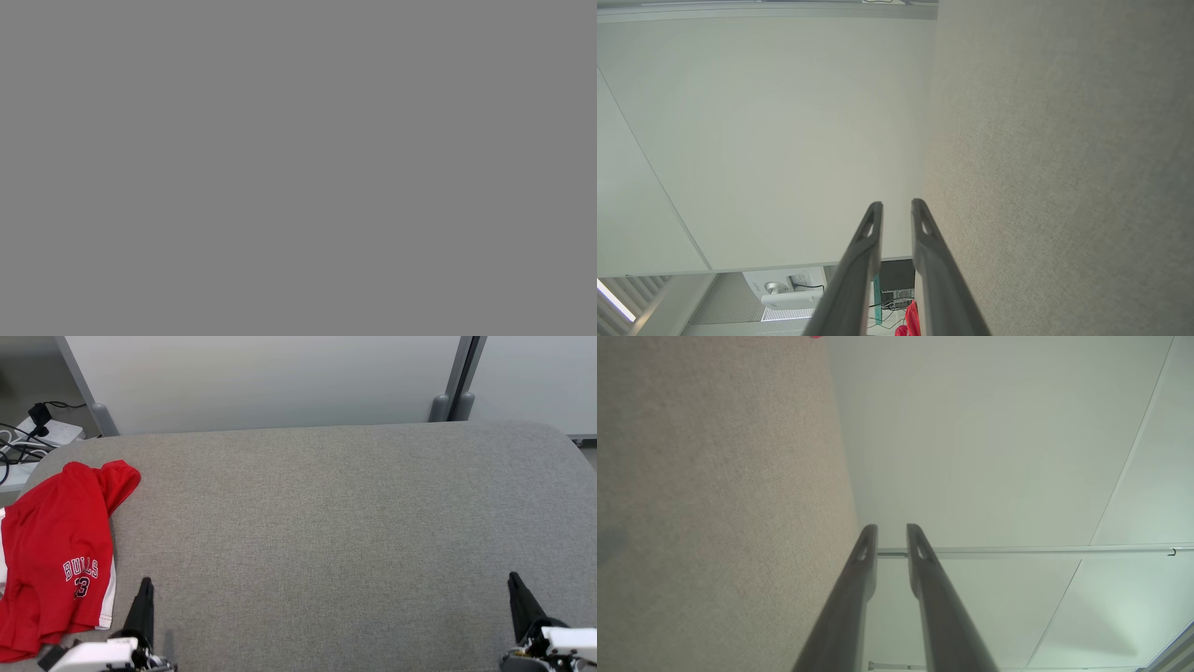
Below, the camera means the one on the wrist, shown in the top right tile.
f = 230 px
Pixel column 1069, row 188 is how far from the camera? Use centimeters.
12.8 centimeters.

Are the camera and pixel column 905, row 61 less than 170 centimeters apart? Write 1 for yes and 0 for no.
1

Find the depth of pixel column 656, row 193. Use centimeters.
78.1 centimeters.

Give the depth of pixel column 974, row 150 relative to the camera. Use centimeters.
24.1 centimeters.

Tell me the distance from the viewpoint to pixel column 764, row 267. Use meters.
0.977 meters.

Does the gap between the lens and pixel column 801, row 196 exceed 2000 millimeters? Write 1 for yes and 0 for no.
0

